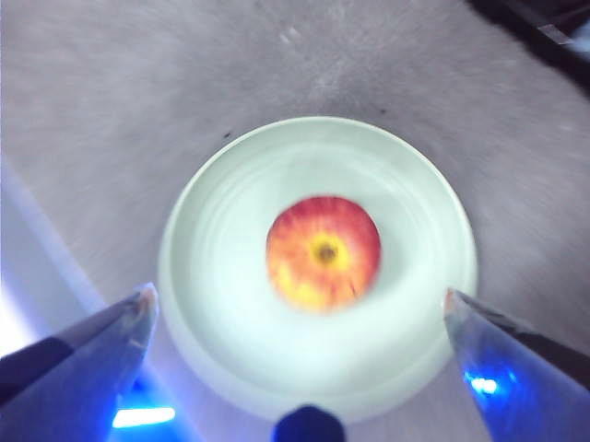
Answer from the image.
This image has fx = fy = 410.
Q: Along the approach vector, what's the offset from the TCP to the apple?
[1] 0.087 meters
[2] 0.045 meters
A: 1
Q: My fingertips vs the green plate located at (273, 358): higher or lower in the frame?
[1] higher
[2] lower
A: 1
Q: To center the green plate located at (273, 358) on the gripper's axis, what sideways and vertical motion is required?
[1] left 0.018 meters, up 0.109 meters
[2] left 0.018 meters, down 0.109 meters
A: 2
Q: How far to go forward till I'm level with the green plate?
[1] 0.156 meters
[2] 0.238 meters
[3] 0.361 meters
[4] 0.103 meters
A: 4
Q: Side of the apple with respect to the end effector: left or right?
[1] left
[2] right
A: 2
